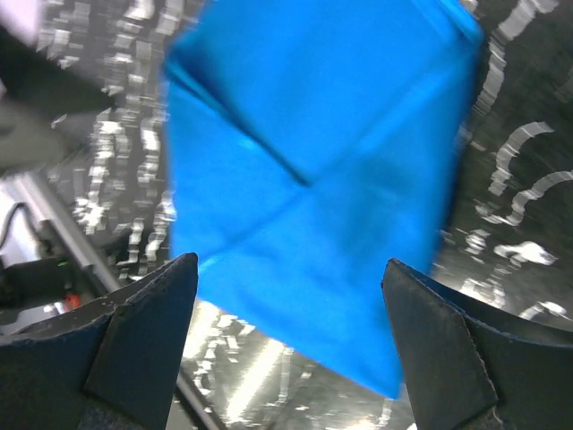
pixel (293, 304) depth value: 26.6 cm
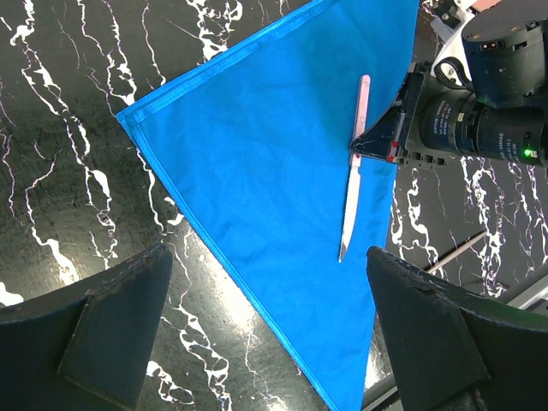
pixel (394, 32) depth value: 43.6 cm
